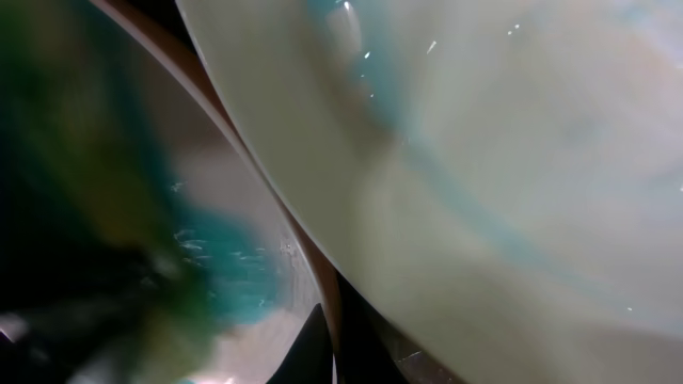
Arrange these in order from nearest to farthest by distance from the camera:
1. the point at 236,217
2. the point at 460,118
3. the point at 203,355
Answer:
the point at 460,118 < the point at 236,217 < the point at 203,355

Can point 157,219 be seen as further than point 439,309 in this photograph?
Yes

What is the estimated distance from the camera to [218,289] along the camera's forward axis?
11.6cm

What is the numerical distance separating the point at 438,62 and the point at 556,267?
1.83 inches

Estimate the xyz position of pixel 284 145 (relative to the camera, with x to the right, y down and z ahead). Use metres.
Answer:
(-0.012, -0.010, 0.078)

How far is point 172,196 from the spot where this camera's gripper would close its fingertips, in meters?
0.064

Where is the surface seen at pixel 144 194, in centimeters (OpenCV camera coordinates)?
(-6.5, 0.1, 11.5)

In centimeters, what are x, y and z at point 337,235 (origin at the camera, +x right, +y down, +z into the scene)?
(0.0, 1.0, 8.0)

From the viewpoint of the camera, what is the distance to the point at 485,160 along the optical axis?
0.220 feet

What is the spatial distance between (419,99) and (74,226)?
132 millimetres

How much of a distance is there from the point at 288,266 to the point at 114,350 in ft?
0.290

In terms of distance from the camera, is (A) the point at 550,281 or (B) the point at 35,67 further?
(B) the point at 35,67

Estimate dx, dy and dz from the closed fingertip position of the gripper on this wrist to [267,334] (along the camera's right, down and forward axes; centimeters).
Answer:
(-2.4, 1.4, 2.1)

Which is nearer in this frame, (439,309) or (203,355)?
(439,309)

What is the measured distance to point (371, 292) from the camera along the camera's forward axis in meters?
0.081

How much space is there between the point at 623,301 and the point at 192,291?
0.391 ft

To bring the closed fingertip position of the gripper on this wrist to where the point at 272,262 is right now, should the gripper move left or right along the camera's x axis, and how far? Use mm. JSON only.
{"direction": "left", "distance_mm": 19}

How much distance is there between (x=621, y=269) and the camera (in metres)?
0.064

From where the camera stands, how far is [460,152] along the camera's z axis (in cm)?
6.8

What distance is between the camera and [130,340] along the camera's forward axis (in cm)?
13.1

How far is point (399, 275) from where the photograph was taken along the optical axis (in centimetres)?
7.9

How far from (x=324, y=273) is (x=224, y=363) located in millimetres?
73

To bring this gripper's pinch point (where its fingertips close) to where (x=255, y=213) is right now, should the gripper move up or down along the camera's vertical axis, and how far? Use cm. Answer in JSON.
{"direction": "up", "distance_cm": 2.8}

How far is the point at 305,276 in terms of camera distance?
0.099m

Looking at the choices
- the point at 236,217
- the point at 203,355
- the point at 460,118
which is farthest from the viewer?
the point at 203,355

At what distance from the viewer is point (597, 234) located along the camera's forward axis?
0.211ft

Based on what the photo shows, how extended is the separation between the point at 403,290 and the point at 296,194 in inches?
1.31
